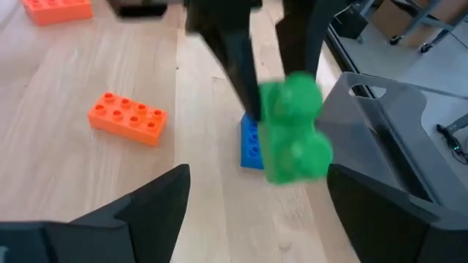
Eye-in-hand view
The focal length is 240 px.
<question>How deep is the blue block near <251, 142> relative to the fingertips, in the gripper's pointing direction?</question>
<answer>13.3cm</answer>
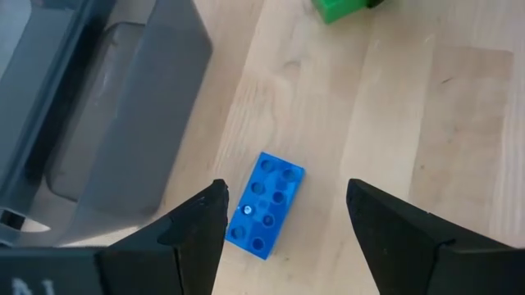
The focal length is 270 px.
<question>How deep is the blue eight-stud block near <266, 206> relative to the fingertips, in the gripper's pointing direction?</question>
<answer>5.1cm</answer>
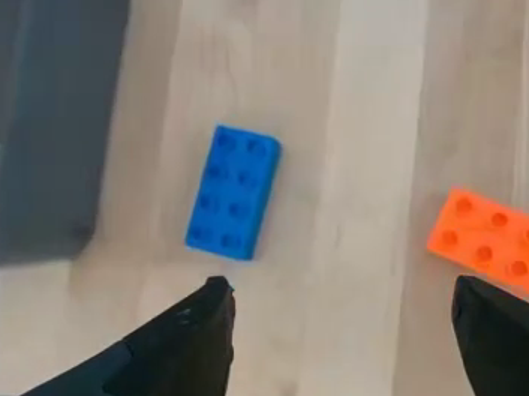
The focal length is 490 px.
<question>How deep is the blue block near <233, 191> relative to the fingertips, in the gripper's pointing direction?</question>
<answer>13.4cm</answer>
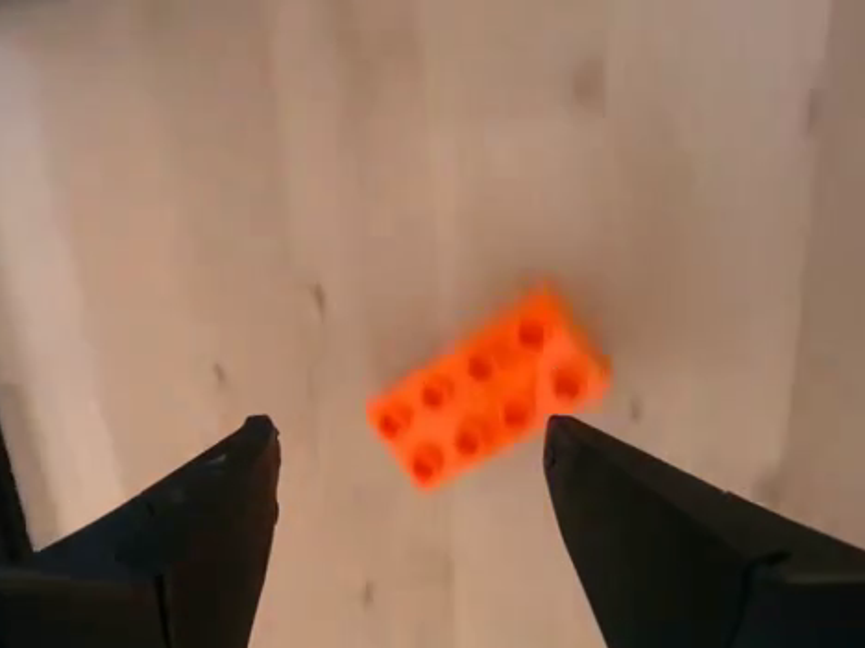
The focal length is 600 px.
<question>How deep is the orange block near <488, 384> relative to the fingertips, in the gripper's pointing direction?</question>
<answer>5.0cm</answer>
